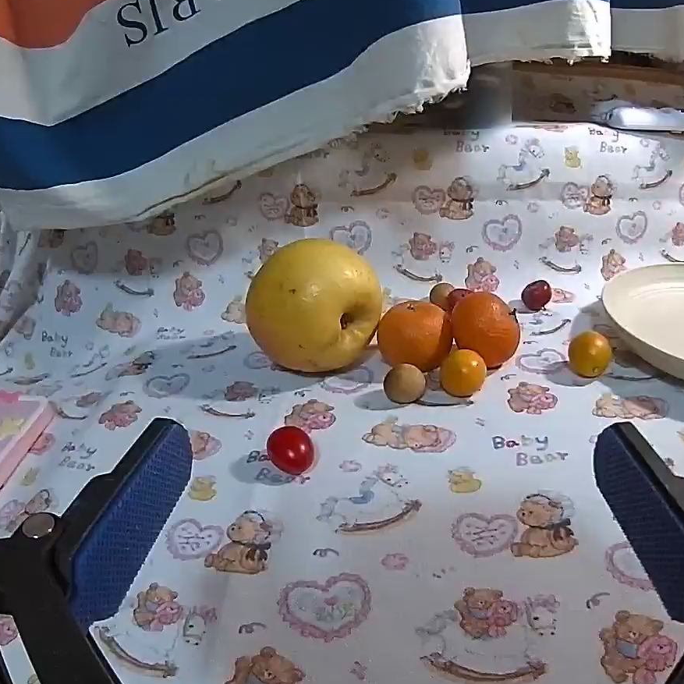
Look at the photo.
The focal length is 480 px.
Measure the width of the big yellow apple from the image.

about 8.4 centimeters

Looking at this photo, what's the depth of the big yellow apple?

about 27.8 centimeters

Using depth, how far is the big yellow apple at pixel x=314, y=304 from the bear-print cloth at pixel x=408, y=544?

about 14.7 centimeters

